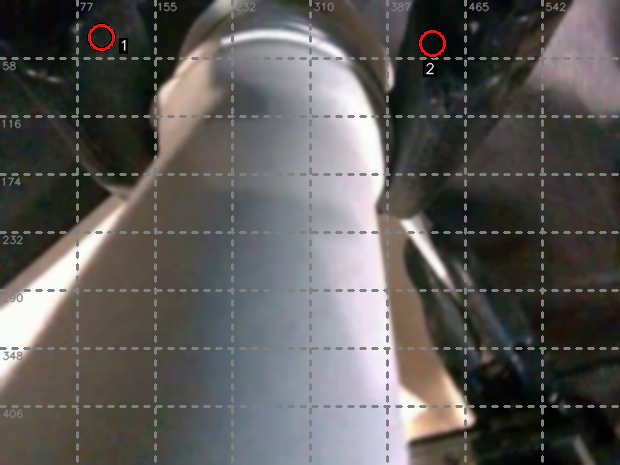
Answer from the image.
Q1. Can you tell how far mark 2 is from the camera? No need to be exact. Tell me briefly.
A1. Around 6 centimeters.

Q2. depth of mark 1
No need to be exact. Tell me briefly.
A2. Mark 1 sits about 6 centimeters away.

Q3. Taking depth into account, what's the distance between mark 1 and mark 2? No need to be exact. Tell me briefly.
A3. The distance is about 6 centimeters.

